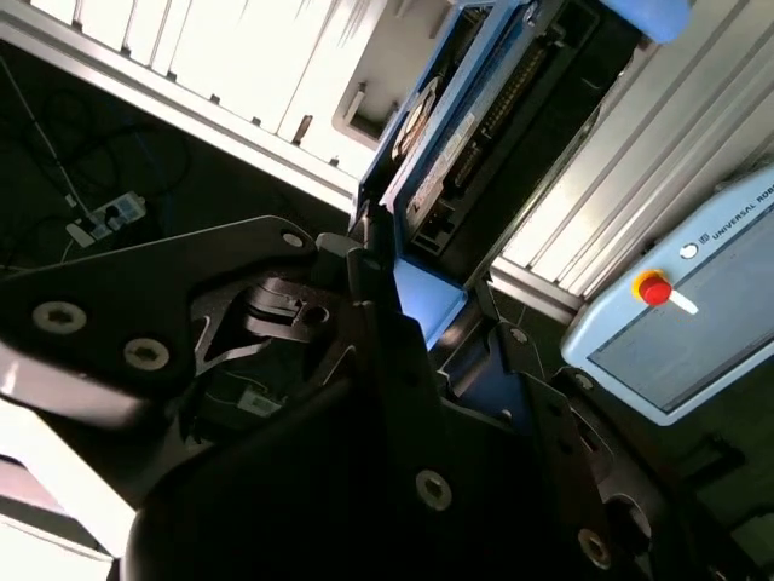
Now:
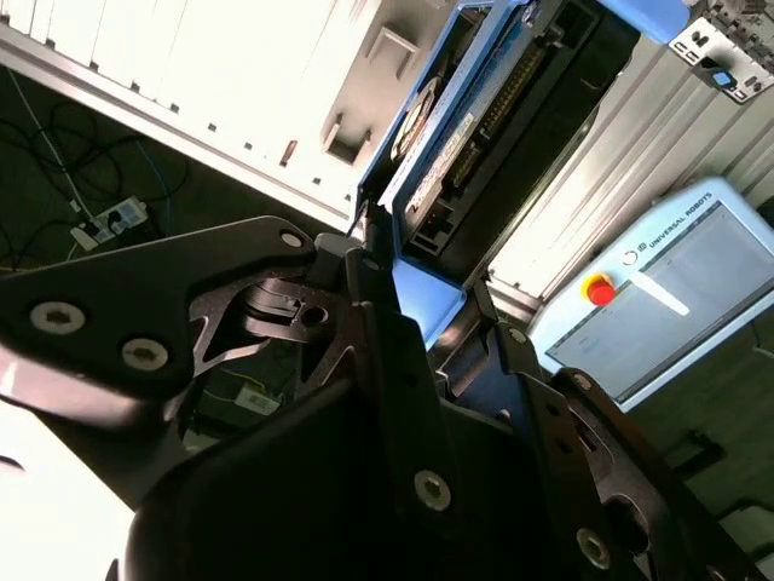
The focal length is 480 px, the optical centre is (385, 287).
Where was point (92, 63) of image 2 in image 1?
[75, 22]
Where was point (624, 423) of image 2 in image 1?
on the gripper
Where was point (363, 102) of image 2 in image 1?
[390, 68]
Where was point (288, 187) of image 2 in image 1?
[301, 169]
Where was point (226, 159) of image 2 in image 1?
[232, 137]
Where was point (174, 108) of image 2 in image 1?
[171, 76]
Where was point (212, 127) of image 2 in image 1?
[215, 99]
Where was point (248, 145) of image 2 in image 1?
[256, 121]
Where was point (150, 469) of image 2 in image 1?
on the gripper
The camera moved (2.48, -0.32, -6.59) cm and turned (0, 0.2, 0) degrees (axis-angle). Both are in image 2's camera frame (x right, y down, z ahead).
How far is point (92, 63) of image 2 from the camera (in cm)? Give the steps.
Match in image 1: (75, 22)
Lens distortion: small
Without the rotation = (75, 22) rotated by (0, -0.2, 0) degrees = (73, 21)
Parallax in y = 21 - 63 = -42 px
Pixels from centre = 21 - 287 = -266 px
Depth = (focal length × move down - pixels from centre × move ahead) / parallax = (480 × (-0.32) - (-266) × (-6.59)) / (-42) = (-153.6 - 1752.94) / (-42) = -1906.54 / (-42) = 45.4 cm
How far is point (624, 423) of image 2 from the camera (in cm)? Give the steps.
Match in image 1: it moves with the camera, so can't triangulate
Depth ≈ 11.3 cm
